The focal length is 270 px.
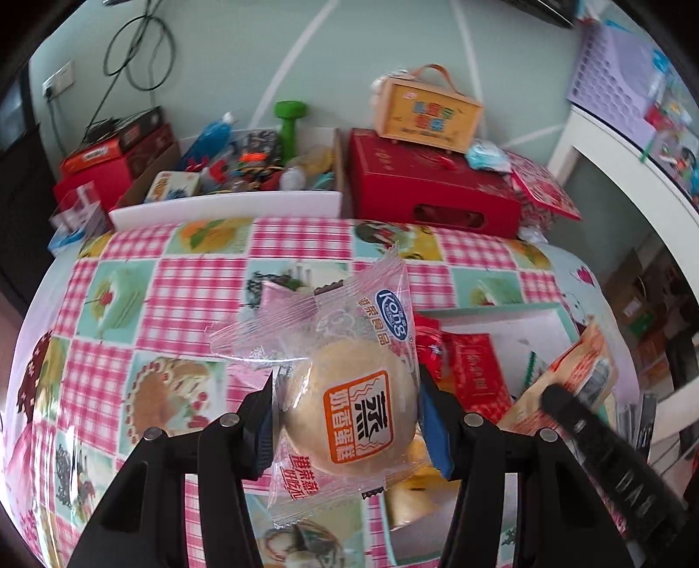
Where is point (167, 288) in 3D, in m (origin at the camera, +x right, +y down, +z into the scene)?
(-0.214, -0.014, 0.265)

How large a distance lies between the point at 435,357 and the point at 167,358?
0.263m

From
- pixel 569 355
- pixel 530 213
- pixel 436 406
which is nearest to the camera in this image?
pixel 436 406

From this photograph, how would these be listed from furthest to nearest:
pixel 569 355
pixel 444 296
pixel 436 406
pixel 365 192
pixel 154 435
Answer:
pixel 365 192, pixel 444 296, pixel 569 355, pixel 436 406, pixel 154 435

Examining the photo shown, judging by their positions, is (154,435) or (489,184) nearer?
(154,435)

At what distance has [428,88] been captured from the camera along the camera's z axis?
1.219 feet

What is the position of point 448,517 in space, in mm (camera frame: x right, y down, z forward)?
(88, 190, 166)

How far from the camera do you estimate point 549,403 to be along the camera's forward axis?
111 millimetres

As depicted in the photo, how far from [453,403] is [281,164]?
0.568 meters

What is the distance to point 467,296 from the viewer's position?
30.9 cm

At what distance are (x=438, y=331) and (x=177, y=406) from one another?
250mm

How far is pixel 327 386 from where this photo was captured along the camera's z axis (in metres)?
0.076

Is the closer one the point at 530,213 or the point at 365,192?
the point at 365,192

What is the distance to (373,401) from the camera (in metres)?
0.081

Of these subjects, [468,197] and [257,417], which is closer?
[257,417]

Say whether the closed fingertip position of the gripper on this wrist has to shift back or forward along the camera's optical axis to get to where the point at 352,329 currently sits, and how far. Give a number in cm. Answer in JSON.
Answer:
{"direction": "back", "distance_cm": 4.5}

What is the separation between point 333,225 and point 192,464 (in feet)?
1.044

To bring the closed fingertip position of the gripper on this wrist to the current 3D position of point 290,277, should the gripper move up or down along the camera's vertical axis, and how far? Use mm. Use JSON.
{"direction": "up", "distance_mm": 61}

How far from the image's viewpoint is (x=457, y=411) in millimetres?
81

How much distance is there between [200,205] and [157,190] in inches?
6.92

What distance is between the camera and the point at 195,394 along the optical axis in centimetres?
21.2

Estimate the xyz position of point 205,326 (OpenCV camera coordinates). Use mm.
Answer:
(-150, 27, 252)

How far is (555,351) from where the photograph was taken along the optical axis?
27.3cm

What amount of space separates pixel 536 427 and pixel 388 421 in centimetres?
10.4

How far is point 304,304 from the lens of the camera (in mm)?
92

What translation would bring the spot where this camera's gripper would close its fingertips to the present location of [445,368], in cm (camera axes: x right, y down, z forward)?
(9.2, 3.0, 10.6)

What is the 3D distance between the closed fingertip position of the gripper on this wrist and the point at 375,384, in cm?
5.0
